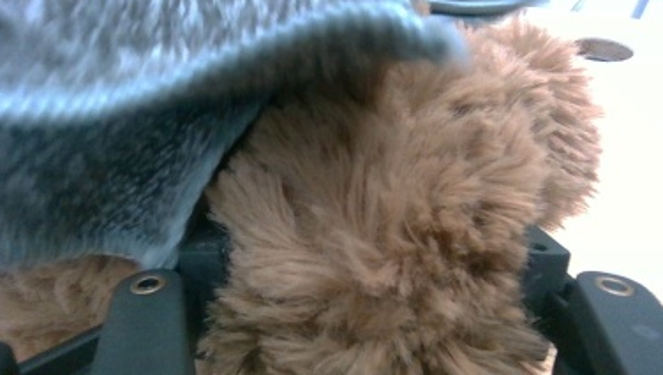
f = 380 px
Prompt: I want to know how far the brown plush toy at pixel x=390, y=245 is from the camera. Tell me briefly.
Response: 75 mm from the camera.

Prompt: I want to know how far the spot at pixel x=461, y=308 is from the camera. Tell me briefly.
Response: 76 mm from the camera.

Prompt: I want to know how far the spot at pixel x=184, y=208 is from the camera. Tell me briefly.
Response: 85 mm from the camera.

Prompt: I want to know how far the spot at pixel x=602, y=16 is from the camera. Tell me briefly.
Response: 381 mm from the camera.

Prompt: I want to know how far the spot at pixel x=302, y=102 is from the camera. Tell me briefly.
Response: 82 mm from the camera.

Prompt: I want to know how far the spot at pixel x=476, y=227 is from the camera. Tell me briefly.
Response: 77 mm from the camera.

